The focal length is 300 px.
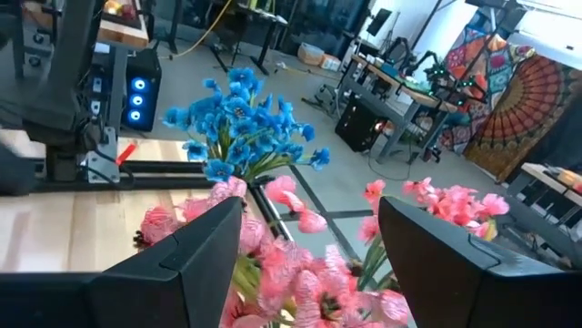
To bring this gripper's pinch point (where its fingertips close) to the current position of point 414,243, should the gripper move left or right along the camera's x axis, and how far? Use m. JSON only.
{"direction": "right", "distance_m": 0.025}

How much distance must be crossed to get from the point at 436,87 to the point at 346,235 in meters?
2.16

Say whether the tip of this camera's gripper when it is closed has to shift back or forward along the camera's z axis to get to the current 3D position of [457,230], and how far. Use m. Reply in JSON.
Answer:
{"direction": "back", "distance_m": 0.033}

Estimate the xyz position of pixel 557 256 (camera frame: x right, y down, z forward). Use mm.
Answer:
(2142, 761, 2324)

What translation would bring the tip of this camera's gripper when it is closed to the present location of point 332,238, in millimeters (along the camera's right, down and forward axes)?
(286, 508, 1905)

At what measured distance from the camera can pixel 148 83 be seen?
1938 mm

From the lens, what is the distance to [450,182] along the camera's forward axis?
366.7 centimetres

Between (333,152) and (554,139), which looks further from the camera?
(554,139)

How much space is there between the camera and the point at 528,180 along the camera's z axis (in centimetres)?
232.7

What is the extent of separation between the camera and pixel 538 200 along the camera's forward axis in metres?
2.38

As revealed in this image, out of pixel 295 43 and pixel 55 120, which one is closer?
pixel 55 120

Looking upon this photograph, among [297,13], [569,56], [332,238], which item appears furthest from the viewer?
[297,13]

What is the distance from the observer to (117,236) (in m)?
0.49

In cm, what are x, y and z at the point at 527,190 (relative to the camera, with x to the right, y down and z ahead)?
(197.0, 24.8, 240.4)

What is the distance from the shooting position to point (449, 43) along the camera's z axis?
413.2cm

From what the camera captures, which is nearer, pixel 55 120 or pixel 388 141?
pixel 55 120

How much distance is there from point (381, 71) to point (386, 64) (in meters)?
0.32

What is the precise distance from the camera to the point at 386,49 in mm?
3857

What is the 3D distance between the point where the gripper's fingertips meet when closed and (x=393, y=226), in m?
0.03

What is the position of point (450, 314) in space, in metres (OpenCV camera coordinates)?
(0.038, 0.036, 0.068)

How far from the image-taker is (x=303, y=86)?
186.14 inches

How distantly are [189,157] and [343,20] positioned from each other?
18.235 feet

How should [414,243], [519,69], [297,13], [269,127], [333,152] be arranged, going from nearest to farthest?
[414,243] → [269,127] → [333,152] → [519,69] → [297,13]

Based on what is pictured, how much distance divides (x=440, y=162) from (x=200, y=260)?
4.65m

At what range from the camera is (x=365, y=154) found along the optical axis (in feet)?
11.38

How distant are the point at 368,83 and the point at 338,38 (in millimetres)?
2033

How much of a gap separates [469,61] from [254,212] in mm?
4517
